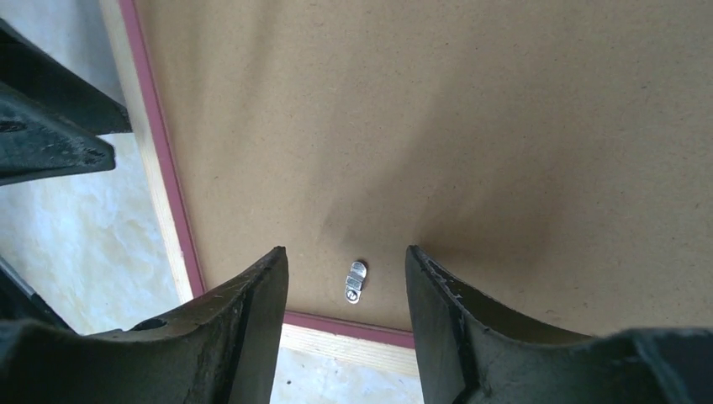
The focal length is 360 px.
Q1. Is the pointing axis of your fingers within 40 mm of the small metal clip?
(1) No (2) Yes
A1. 2

